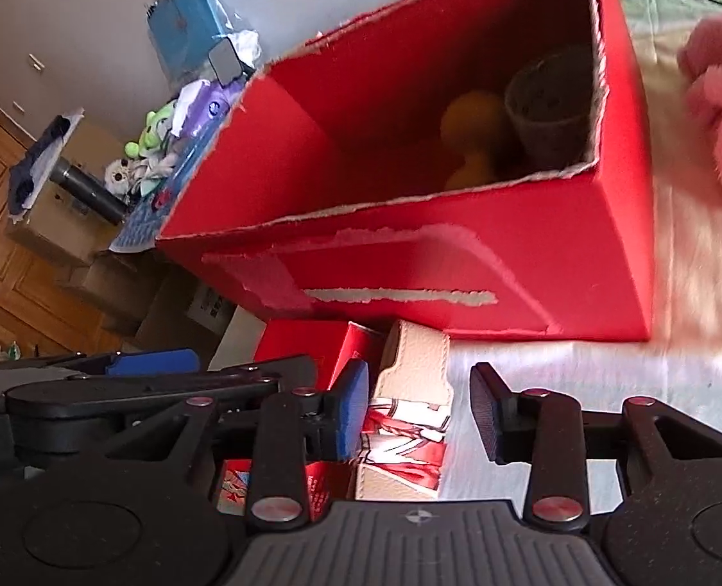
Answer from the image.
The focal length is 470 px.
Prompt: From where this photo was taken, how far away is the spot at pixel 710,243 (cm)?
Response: 20.6

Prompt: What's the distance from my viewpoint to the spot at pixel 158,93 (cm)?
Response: 121.9

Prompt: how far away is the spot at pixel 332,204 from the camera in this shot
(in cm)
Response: 43.7

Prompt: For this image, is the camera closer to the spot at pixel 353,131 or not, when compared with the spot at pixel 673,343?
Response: no

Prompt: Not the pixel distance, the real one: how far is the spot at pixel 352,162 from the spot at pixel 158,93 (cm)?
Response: 106.4

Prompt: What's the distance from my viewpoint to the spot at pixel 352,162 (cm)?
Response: 45.1

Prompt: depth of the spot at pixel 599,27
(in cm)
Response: 15.7

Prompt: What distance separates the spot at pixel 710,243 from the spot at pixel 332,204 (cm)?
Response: 32.0

